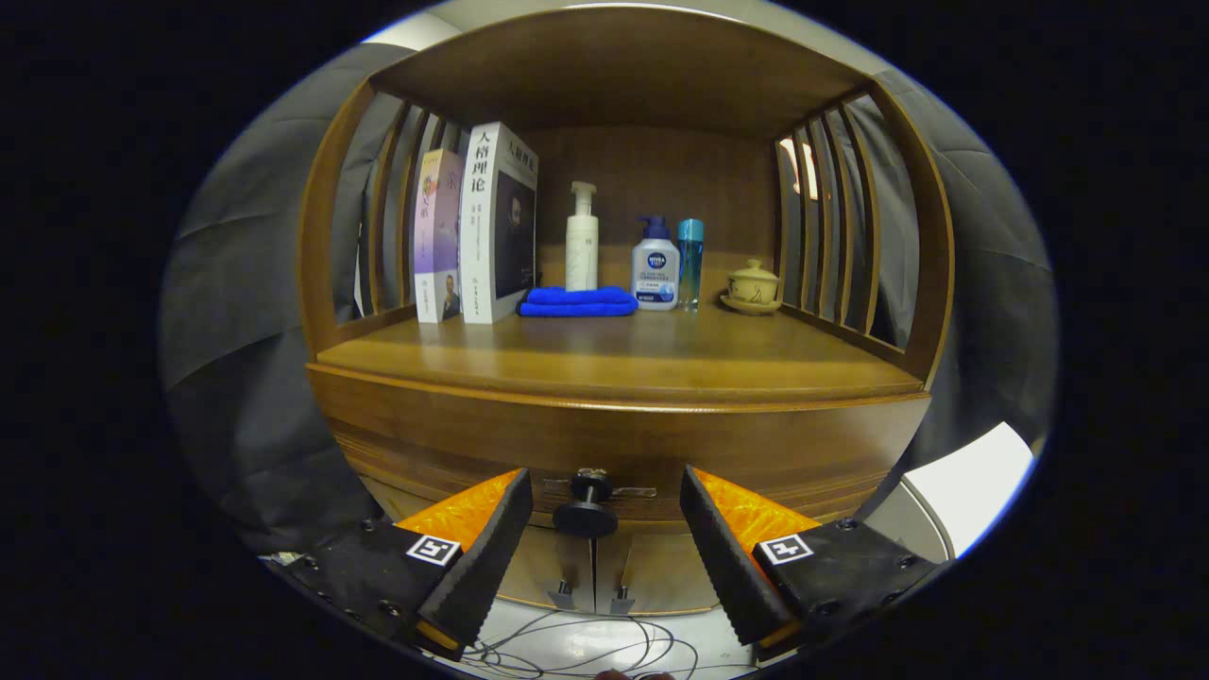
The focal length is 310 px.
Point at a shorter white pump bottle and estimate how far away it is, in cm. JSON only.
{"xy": [655, 267], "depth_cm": 36.4}
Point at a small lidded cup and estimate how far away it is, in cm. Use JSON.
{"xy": [752, 286], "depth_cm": 36.8}
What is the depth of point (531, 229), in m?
0.40
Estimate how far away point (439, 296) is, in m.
0.31
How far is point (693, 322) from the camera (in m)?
0.32
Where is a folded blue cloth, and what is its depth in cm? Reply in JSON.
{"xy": [577, 301], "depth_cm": 33.4}
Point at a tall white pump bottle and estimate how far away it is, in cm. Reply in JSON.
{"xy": [582, 241], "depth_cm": 38.1}
